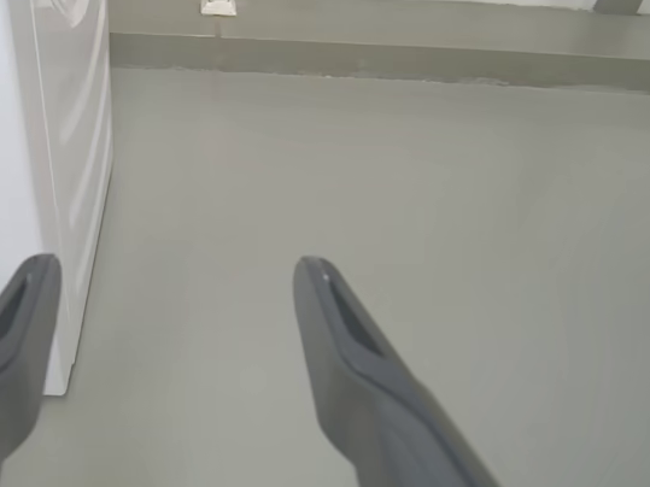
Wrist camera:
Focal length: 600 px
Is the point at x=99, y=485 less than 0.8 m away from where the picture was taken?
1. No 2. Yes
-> 2. Yes
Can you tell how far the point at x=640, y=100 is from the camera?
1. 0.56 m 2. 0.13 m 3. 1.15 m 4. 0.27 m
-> 3. 1.15 m
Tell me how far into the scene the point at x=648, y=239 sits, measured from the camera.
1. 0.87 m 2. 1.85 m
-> 1. 0.87 m
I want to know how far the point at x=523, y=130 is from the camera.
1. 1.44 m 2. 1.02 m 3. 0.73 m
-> 2. 1.02 m
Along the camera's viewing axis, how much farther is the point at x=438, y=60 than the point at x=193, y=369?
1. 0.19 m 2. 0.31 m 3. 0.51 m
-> 3. 0.51 m
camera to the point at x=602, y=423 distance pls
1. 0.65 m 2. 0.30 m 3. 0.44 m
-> 1. 0.65 m
